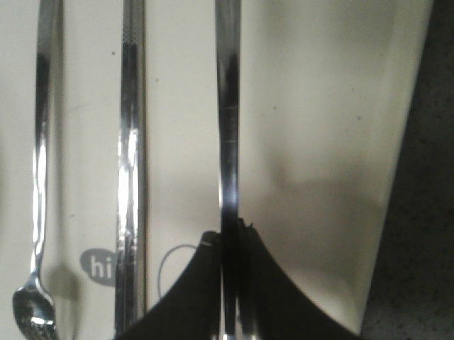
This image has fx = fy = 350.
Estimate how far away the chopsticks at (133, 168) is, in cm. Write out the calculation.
Physical size ≈ 1.3 cm
Edge pixels: (119, 168), (146, 168)
Apparent size = 146 - 119 = 27 px
Distance from the camera = focal length · physical size / apparent size = 350 · 1.3 / 27 = 16.9 cm
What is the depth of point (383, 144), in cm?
13.2
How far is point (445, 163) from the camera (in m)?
0.130
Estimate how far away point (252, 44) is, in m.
0.142
